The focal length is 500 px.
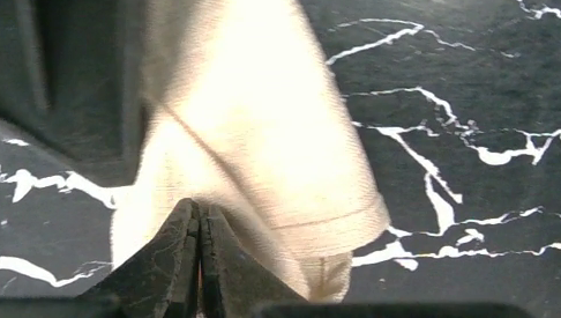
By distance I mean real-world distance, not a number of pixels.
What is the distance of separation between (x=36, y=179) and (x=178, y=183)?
0.199 ft

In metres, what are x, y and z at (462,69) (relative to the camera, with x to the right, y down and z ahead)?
(0.053, -0.026, 0.156)

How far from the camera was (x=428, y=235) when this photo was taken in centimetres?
17.5

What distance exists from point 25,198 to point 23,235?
0.64 inches

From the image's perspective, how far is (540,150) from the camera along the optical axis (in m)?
0.164

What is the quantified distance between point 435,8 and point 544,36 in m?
0.031

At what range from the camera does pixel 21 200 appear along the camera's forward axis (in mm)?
174

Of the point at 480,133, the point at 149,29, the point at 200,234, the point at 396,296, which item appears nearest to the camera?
the point at 200,234

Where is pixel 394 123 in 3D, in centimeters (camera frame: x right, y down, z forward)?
(3.5, -1.1, 16.2)

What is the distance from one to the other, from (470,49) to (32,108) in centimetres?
12.3

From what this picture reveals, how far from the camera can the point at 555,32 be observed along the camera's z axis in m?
0.152

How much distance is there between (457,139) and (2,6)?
0.133 metres

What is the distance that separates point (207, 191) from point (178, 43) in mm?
45

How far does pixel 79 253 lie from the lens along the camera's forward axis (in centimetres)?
18.1

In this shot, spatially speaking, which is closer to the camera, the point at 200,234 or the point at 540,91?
the point at 200,234

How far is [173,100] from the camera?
0.483ft

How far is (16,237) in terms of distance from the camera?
0.179 meters

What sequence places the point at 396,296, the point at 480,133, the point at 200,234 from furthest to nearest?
the point at 396,296, the point at 480,133, the point at 200,234

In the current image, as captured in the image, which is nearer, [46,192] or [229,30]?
[229,30]

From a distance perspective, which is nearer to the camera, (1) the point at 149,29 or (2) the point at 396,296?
(1) the point at 149,29

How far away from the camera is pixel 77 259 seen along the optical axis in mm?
182

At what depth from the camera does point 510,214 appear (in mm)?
172

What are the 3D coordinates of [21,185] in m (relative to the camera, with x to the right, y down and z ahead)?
(-0.095, 0.010, 0.171)
